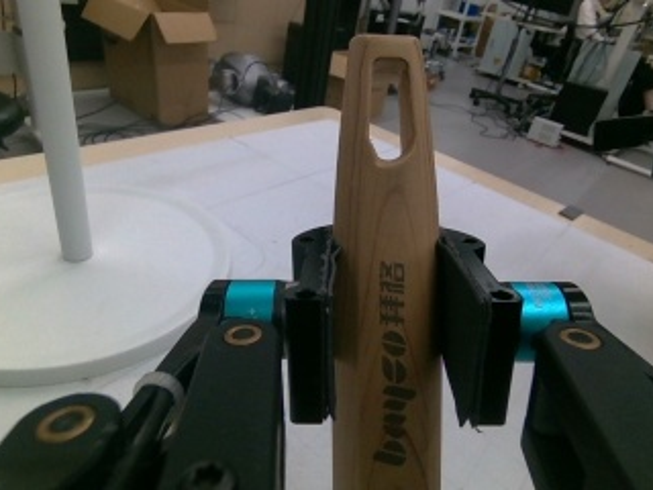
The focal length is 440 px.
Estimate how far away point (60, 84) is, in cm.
24.8
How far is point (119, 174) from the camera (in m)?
0.436
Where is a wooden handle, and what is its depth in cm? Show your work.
Location: (386, 356)
Endpoints: (339, 262), (435, 262)
Size in pixels = 435 − 339 = 96 px
Physical size ≈ 1.8 cm
Distance from the camera = focal length × physical size / size in pixels = 440 × 1.8 / 96 = 8.2 cm
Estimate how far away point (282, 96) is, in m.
2.436
